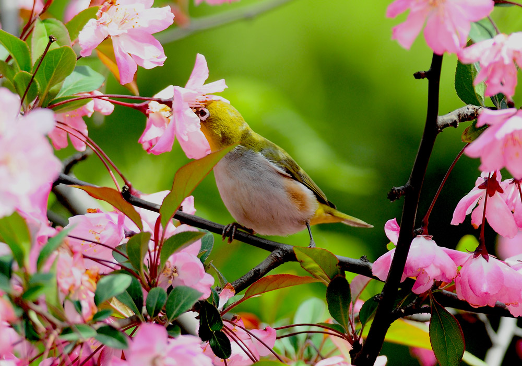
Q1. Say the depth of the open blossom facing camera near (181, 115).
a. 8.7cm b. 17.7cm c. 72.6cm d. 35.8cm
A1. d

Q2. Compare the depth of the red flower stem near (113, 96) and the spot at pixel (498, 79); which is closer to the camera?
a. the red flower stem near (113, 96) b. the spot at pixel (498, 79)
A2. b

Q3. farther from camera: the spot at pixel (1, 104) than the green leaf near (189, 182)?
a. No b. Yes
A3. a

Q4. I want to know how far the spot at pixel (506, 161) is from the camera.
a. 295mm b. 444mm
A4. a

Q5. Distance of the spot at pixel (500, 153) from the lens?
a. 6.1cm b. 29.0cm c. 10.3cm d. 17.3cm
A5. b

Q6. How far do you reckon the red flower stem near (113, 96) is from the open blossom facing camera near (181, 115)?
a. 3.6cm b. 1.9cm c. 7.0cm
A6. a

